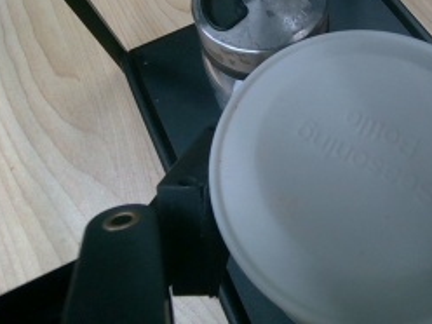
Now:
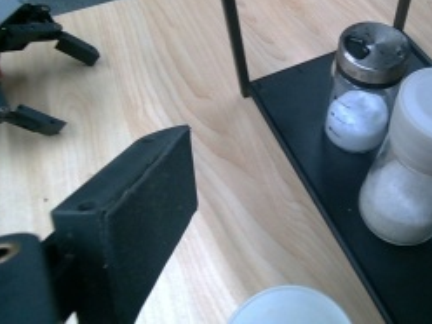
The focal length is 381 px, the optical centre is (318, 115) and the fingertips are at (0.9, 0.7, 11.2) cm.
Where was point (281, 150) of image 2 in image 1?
[158, 159]
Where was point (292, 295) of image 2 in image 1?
out of view
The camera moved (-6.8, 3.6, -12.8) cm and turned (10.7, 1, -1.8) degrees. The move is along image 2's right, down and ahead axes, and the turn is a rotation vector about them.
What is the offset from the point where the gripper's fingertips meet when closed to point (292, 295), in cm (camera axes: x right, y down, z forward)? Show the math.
Same point in image 1: out of view, so can't triangulate
Estimated depth ≈ 15.6 cm
Right of the camera = (x − centre x) × depth / focal length = (292 − 318) × 15.6 / 381 = -1.1 cm
Down from the camera = (y − centre y) × depth / focal length = (295 − 115) × 15.6 / 381 = 7.4 cm
From the fingertips = (right, down, depth) − fingertips = (-1.1, 7.4, 15.6) − (0.9, 0.7, 11.2) = (-2.0, 6.7, 4.4) cm
Between the fingers? no
